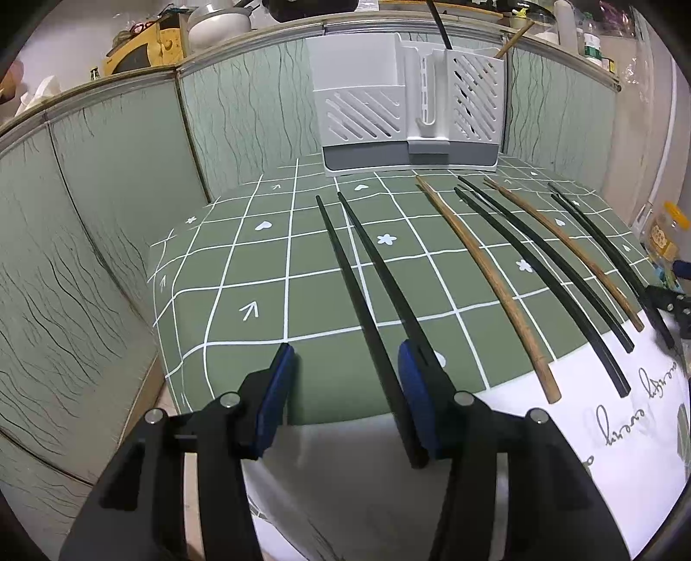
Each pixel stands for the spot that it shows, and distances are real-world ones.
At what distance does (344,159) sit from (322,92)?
0.087 metres

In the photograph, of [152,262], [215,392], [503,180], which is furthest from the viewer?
[503,180]

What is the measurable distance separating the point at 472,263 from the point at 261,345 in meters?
0.145

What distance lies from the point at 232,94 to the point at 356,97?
53.5 cm

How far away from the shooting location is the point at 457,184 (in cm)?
26.7

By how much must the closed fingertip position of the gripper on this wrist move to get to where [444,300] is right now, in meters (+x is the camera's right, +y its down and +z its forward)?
(0.058, -0.026, 0.018)

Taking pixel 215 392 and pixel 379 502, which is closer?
pixel 379 502

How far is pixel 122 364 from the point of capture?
1.438ft

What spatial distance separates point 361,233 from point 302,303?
0.255ft

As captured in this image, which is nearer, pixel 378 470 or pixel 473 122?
pixel 378 470

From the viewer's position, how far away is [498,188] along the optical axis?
256mm

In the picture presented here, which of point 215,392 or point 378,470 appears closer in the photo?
point 378,470

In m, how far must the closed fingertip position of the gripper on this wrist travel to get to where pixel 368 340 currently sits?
0.014

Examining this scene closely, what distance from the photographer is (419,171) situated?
300mm

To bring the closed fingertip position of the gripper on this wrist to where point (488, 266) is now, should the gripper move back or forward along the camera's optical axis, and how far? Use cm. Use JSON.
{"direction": "forward", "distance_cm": 3.2}

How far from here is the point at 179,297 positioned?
0.170m

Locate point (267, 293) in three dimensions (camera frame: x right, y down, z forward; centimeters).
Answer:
(-4.9, 0.5, 16.5)

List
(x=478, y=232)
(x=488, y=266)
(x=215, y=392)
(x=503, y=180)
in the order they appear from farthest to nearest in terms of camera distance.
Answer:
(x=503, y=180) → (x=478, y=232) → (x=488, y=266) → (x=215, y=392)

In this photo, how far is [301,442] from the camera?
0.097m

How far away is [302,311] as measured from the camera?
0.151m

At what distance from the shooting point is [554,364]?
0.355 feet

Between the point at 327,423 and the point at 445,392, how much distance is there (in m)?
0.055

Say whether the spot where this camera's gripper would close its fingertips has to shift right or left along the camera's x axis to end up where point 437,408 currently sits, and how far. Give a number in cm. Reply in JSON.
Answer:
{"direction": "right", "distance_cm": 2.6}

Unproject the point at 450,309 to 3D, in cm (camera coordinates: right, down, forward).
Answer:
(6.0, 1.3, 14.4)

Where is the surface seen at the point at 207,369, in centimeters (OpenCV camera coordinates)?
(-7.5, 4.6, 12.6)

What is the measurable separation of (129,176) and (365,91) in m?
0.577

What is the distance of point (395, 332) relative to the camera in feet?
0.448
